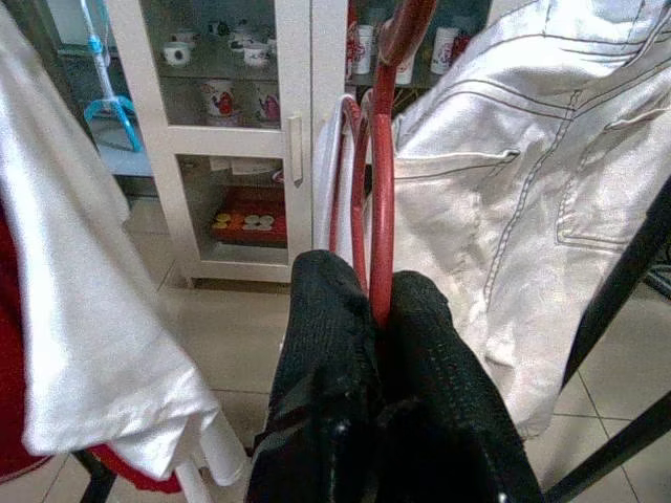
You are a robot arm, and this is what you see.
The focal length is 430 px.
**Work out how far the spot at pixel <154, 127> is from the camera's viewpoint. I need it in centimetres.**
87 cm

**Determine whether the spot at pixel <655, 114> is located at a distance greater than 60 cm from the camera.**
No

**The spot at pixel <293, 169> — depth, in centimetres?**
88 cm

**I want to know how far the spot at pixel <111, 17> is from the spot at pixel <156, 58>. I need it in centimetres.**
10 cm

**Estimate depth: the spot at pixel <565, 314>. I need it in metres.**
0.35 m

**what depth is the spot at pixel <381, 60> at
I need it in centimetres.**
9 cm

